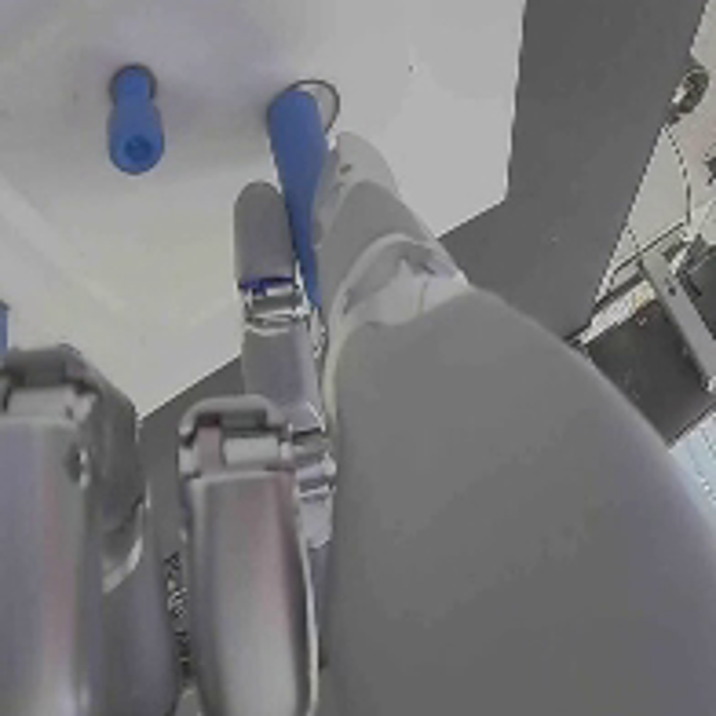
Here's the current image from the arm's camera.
(1) If you stretched a string from the spot at pixel (96, 261) straight to the spot at pixel (414, 71), how long would it be, in centimeters?
Solution: 11.7 cm
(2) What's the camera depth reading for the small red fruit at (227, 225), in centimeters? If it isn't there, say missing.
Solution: missing
